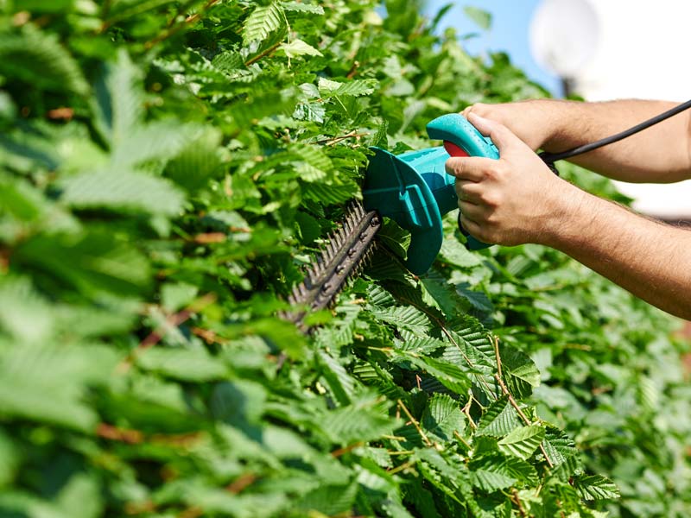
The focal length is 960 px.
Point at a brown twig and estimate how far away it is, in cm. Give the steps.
Position in the image: (513, 401)
Opposite edges: (494, 340), (549, 466)
Size in the image = sqrt((549 - 494)**2 + (466 - 340)**2) = 137 px
Actual size ~ 13.9 cm
Distance = focal length * actual size / size in the image = 960 * 13.9 / 137 = 97.4 cm
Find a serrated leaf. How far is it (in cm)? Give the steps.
Position in the image: (123, 192)
Opposite edges: (60, 186), (184, 198)
Size in the image = sqrt((184 - 60)**2 + (198 - 186)**2) = 125 px
Actual size ~ 8.5 cm
Distance = focal length * actual size / size in the image = 960 * 8.5 / 125 = 65.3 cm
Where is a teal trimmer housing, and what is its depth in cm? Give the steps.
Position in the image: (423, 186)
Opposite edges: (406, 265), (456, 113)
Size in the image = sqrt((456 - 406)**2 + (265 - 113)**2) = 160 px
Actual size ~ 16.1 cm
Distance = focal length * actual size / size in the image = 960 * 16.1 / 160 = 96.6 cm
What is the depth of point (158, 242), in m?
0.707
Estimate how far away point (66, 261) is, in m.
0.623
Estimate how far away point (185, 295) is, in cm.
71.3
